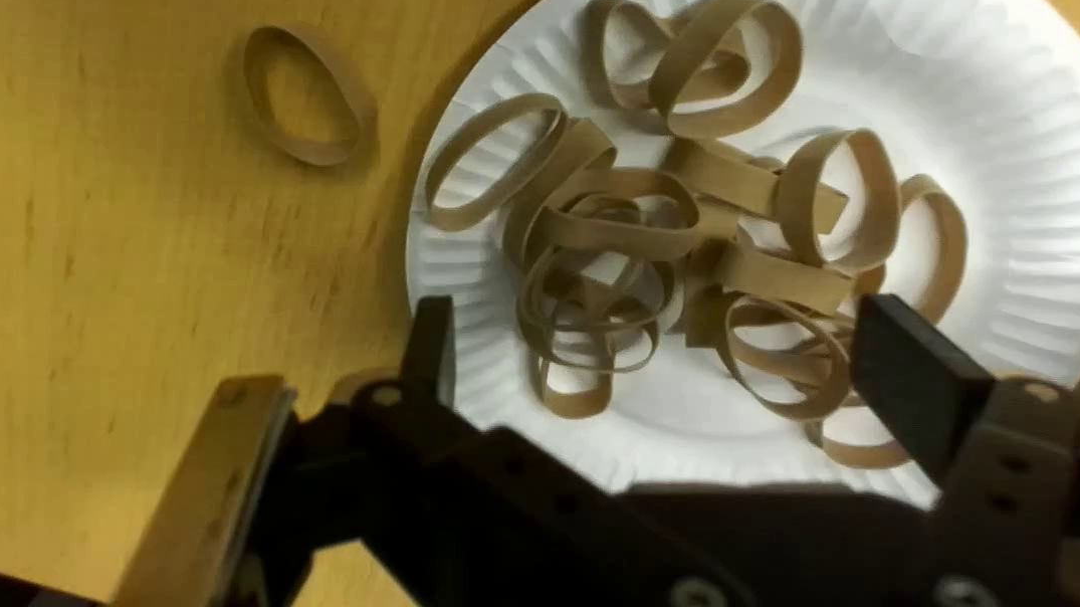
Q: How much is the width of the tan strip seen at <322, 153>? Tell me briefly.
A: roughly 1.9 in
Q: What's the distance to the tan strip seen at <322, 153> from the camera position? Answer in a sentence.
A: It's about 9.9 in away.
